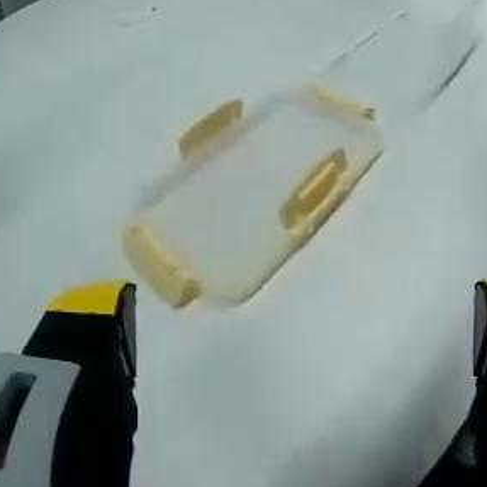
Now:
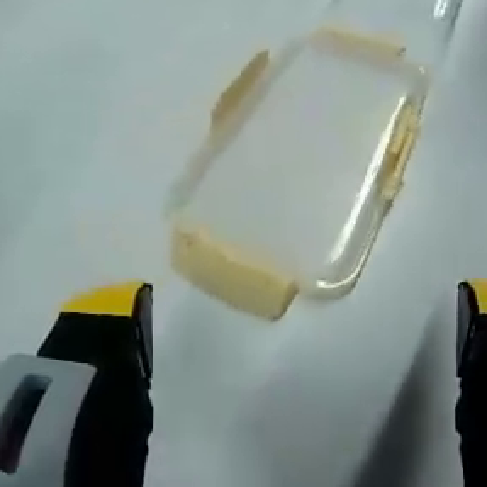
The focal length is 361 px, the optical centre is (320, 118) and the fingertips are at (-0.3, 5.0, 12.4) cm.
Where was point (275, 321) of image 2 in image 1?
[179, 309]
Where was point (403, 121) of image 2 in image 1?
[323, 173]
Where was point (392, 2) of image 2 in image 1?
[389, 69]
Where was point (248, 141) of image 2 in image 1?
[206, 178]
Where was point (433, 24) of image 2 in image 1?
[418, 94]
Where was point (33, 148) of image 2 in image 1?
[55, 148]
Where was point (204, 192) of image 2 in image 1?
[162, 207]
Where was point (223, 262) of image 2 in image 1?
[154, 253]
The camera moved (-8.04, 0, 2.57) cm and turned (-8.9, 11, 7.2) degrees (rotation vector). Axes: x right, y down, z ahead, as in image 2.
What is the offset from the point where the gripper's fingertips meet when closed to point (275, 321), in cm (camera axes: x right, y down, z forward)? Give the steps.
In image 1: (179, 309)
Lens distortion: too large to triangulate
Estimated depth ≈ 14.4 cm
Right of the camera ≈ -2.0 cm
Down from the camera ≈ 9.2 cm
From the fingertips = (right, down, depth) − fingertips = (-2.0, 9.2, 14.4) − (-0.3, 5.0, 12.4) = (-1.7, 4.2, 2.0) cm
If I closed now, would that point be between the fingertips? no
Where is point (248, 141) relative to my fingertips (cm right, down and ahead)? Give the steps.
In image 1: (206, 178)
Lens distortion: small
With the camera's turn undone = (206, 178) rotated by (8.9, -11, -7.2) degrees = (132, 143)
Shift in x = 132 − 248 = -116 px
Pixels from centre = 132 − 320 = -188 px
Depth = (focal length × move right − pixels from centre × move ahead) / shift = (361 × (-8.04) − (-188) × 2.57) / (-116) = (-2902.44 − (-483.16)) / (-116) = -2419.28 / (-116) = 20.9 cm
Right of the camera = (x − centre x) × depth / focal length = (248 − 320) × 20.9 / 361 = -4.2 cm
Down from the camera = (y − centre y) × depth / focal length = (141 − 118) × 20.9 / 361 = 1.3 cm
From the fingertips = (right, down, depth) − fingertips = (-4.2, 1.3, 20.9) − (-0.3, 5.0, 12.4) = (-3.9, -3.7, 8.5) cm
If I closed now, would that point be between the fingertips? no
